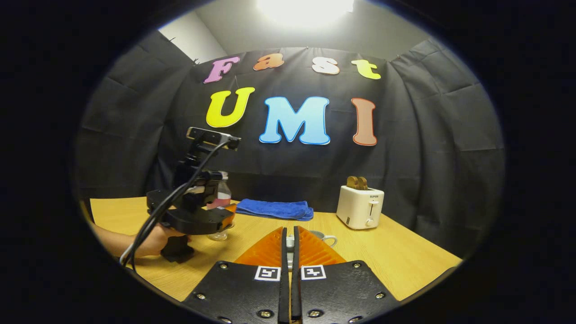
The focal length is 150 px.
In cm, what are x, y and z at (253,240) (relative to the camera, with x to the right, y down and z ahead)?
(-9.8, 23.7, 34.3)

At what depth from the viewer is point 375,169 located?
652 millimetres

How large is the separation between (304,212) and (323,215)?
0.112 meters

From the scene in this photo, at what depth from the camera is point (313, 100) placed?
0.703 m

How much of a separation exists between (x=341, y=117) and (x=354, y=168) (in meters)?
0.304

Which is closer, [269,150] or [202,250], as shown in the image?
[202,250]

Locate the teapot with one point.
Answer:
[323, 237]

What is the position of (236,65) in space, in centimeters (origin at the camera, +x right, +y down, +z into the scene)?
(-40.7, -88.0, 79.3)

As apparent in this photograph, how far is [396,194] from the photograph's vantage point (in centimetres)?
59.6

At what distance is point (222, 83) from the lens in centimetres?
77.4

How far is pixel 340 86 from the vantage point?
0.699m

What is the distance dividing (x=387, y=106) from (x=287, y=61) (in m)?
0.745

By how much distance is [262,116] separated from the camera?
2.350 feet

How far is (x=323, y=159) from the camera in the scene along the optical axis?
67.5 centimetres

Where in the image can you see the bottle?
(223, 195)

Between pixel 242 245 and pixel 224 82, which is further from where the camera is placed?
pixel 224 82

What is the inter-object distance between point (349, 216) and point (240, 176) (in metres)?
0.556

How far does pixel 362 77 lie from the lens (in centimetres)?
68.9

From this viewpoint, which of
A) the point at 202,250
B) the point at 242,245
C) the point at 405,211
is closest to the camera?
the point at 202,250
